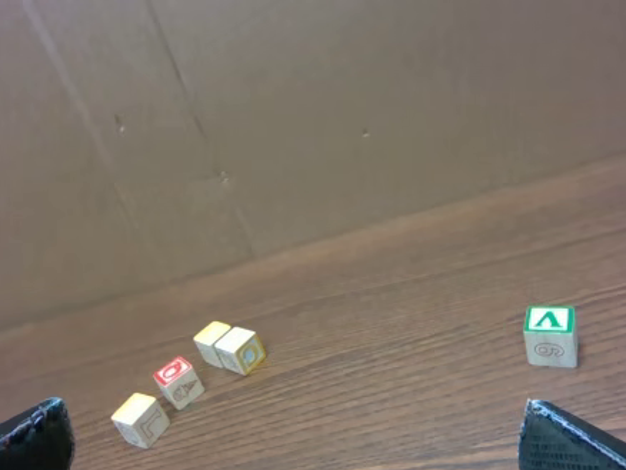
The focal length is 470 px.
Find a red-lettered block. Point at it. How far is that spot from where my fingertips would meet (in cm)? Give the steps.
Where the fingertips would meet: pixel (292, 425), depth ≈ 9.5 cm
Red-lettered block: pixel (177, 380), depth ≈ 40.5 cm
Ahead = object depth − fingertip depth = 40.5 − 9.5 = 31.0 cm
Right of the fingertips ≈ -10.1 cm
Down from the fingertips ≈ 7.5 cm
Straight-line distance = √(ahead² + right² + down²) = √(31.0² + (-10.1)² + 7.5²) = 33.5 cm
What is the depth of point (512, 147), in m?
0.550
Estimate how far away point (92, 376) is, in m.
0.522
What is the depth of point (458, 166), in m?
0.568
